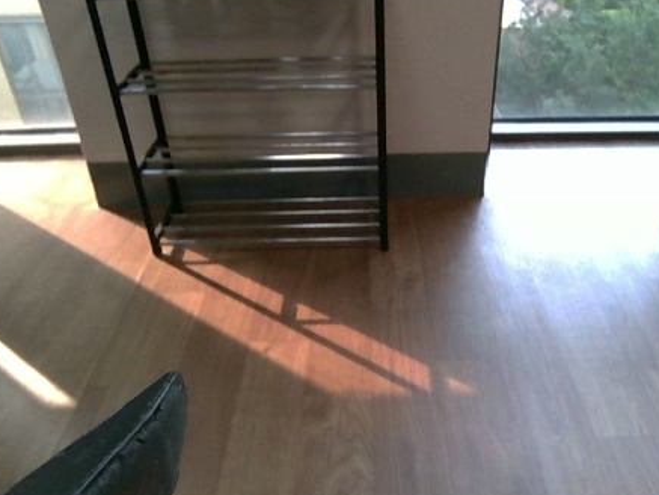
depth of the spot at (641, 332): 996 millimetres
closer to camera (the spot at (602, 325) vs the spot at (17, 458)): the spot at (17, 458)
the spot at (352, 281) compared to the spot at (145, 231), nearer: the spot at (352, 281)
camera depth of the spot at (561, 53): 1546 millimetres
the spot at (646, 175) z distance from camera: 1483 millimetres
